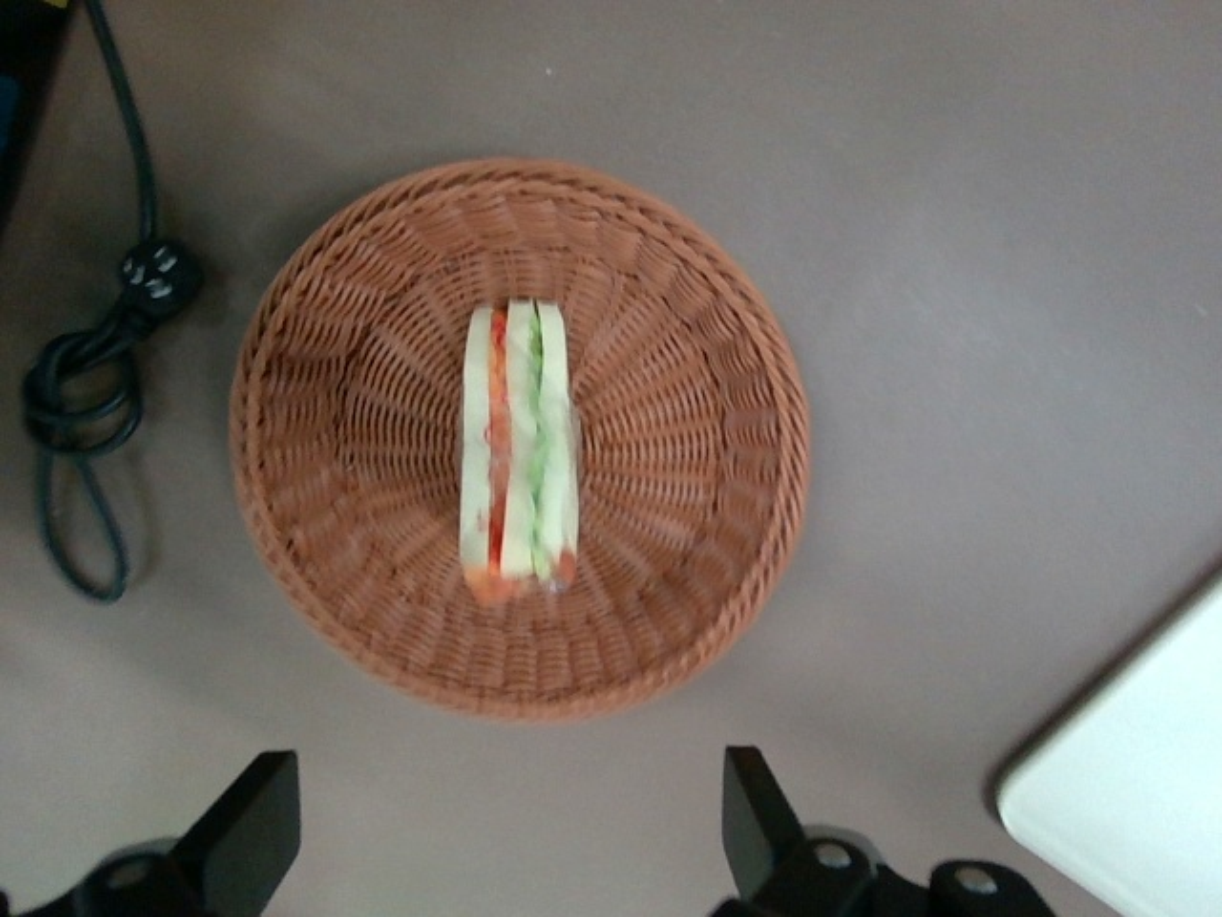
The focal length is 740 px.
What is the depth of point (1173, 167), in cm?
37.4
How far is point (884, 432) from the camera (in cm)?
41.7
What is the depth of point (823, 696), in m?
0.466
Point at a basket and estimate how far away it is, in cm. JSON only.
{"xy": [688, 575], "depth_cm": 42.0}
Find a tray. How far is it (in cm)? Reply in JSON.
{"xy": [1127, 791], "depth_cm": 47.4}
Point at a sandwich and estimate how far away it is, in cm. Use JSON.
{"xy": [518, 449], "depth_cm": 33.2}
